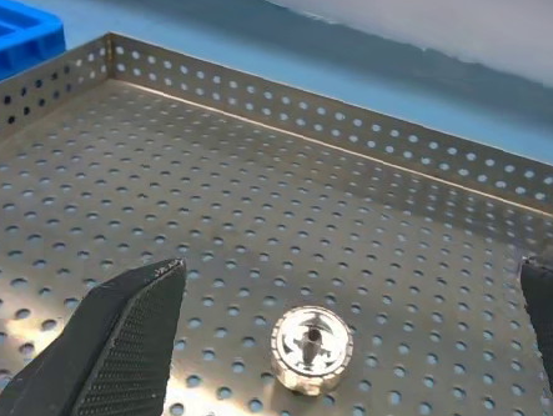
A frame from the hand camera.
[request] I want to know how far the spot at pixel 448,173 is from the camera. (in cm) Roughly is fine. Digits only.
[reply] 39
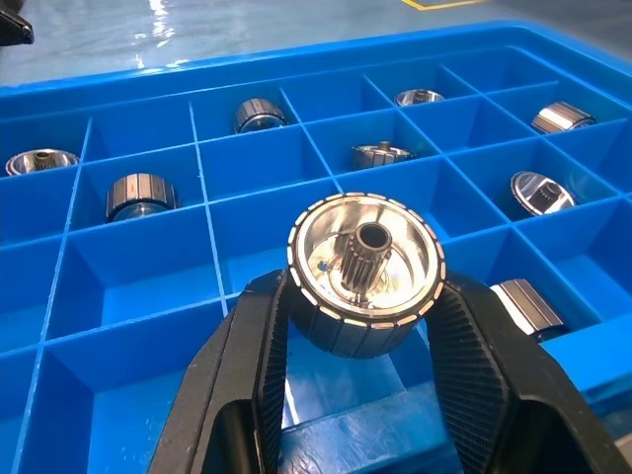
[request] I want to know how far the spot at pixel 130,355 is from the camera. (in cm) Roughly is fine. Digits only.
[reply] 13
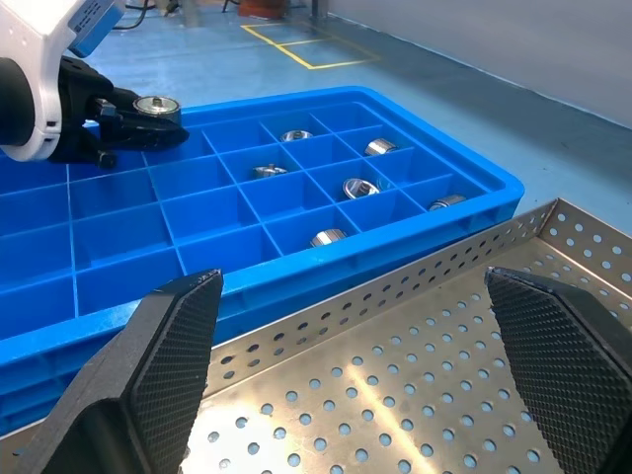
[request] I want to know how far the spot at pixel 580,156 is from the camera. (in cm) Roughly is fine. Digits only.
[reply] 45
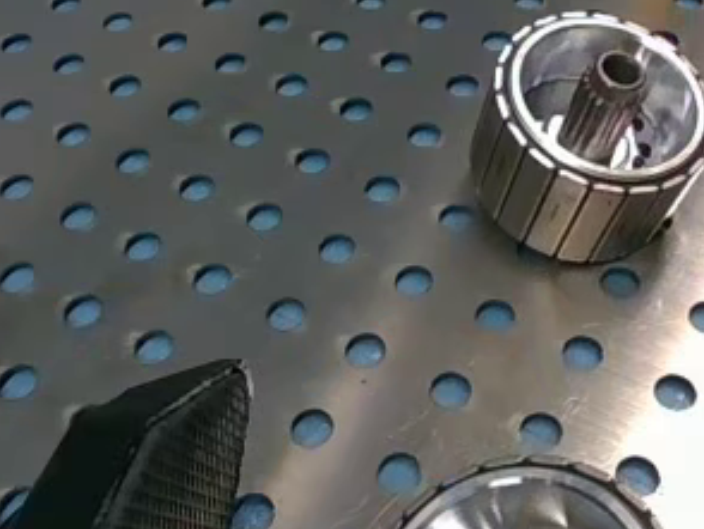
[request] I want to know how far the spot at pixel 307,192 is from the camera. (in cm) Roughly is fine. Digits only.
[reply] 18
